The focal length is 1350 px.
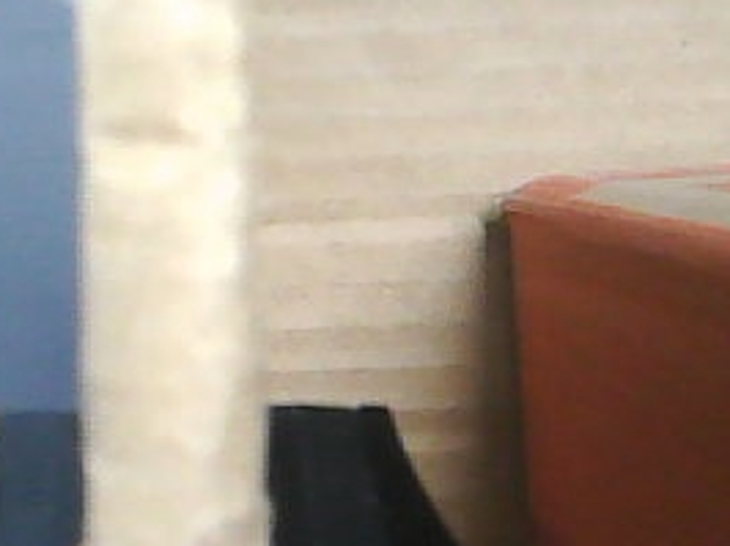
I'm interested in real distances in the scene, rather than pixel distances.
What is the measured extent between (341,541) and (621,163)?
182 mm

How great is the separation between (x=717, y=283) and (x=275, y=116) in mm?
105

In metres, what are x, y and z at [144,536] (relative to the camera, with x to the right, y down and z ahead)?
(-0.012, 0.015, 0.077)

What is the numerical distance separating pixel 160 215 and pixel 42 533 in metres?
0.029

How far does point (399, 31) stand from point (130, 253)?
0.589 ft

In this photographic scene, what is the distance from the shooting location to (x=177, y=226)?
0.251ft

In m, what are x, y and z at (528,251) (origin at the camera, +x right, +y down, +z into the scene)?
(0.027, -0.004, 0.238)

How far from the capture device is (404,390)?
0.252 metres

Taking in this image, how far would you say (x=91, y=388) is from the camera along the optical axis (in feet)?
0.257

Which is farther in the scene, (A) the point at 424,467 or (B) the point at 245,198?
(A) the point at 424,467

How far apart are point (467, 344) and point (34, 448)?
156 mm

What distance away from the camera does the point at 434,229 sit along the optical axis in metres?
0.252

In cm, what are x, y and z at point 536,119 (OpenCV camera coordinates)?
(3.1, -2.9, 25.7)

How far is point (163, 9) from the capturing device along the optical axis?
74 millimetres

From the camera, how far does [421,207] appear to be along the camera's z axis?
0.826 ft

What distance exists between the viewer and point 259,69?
24.2 centimetres

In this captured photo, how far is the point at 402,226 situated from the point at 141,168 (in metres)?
0.177

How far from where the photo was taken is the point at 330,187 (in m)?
0.248

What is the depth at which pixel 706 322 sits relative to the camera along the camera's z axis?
162 mm
